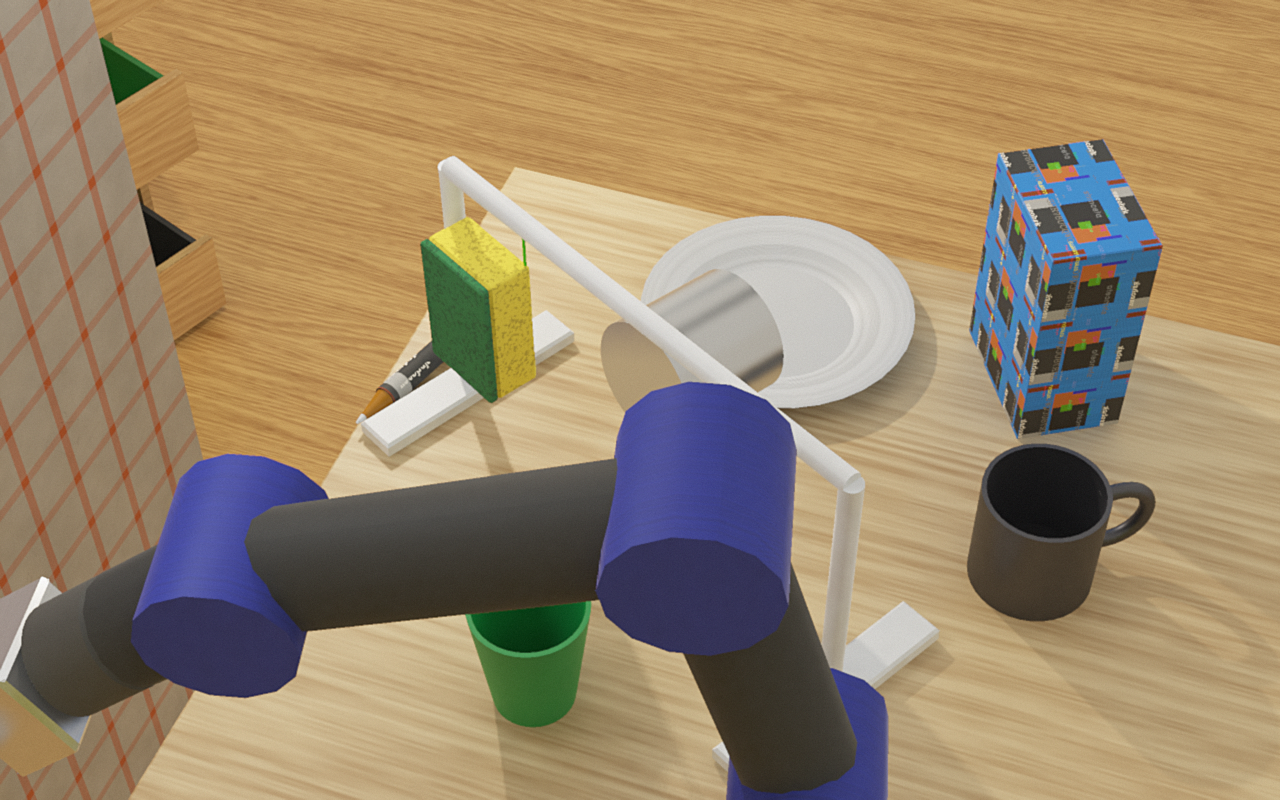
the mug located at (1051, 510) camera range = 1.26 m
Euclidean distance the mug located at (1051, 510) to the sponge located at (479, 309) = 0.38 m
range the cup located at (535, 675) to the plate located at (809, 298) = 0.41 m
sensor-to-sponge located at (479, 309) distance = 1.20 m
front-most of the cup located at (535, 675), the plate located at (809, 298) = the cup
pixel (414, 317) depth from viewpoint = 2.59 m
Euclidean pixel (446, 349)–pixel (853, 490) = 0.34 m
pixel (1214, 48) or pixel (446, 349) farther away = pixel (1214, 48)
